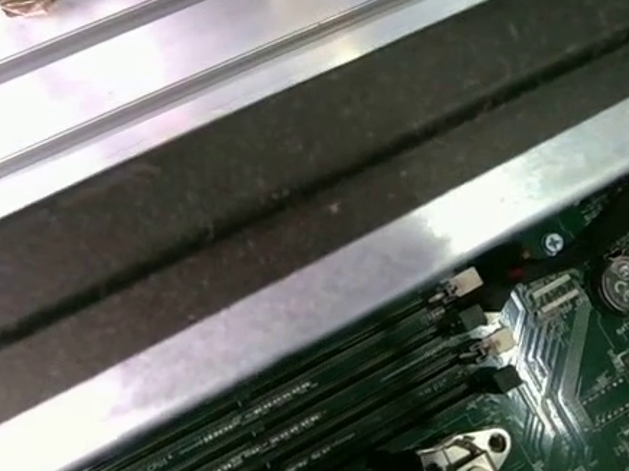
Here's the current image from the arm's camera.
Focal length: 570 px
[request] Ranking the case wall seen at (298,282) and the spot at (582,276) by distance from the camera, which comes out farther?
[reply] spot at (582,276)
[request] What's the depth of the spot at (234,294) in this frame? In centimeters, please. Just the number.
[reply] 4.2
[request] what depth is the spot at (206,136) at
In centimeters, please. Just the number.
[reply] 4.3
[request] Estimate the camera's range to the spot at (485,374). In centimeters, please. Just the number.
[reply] 18.6
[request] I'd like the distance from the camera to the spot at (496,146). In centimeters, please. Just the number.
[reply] 4.6
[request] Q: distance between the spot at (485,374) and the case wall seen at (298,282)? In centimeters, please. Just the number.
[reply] 15.9
